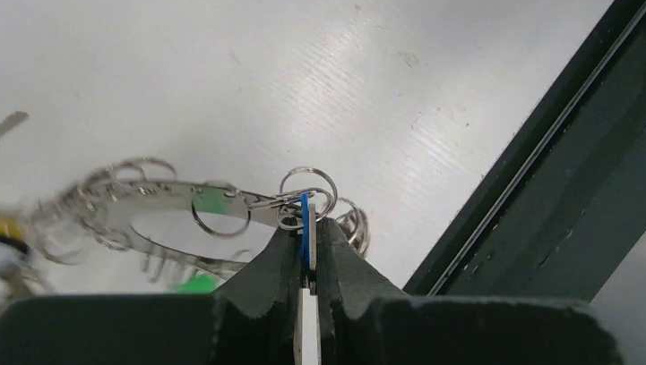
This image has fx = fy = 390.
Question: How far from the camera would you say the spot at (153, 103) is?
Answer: about 295 mm

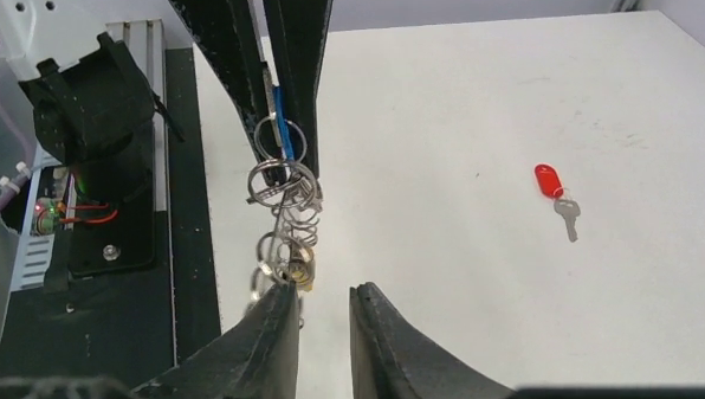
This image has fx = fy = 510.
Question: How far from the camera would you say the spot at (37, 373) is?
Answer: about 353 mm

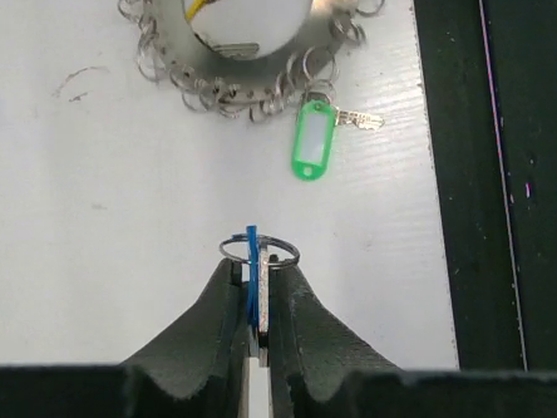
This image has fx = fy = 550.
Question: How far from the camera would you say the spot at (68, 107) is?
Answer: about 380 mm

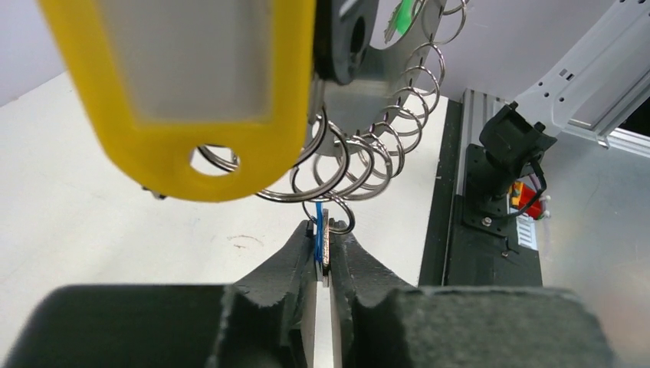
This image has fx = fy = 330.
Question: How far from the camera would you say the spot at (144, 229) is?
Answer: about 421 mm

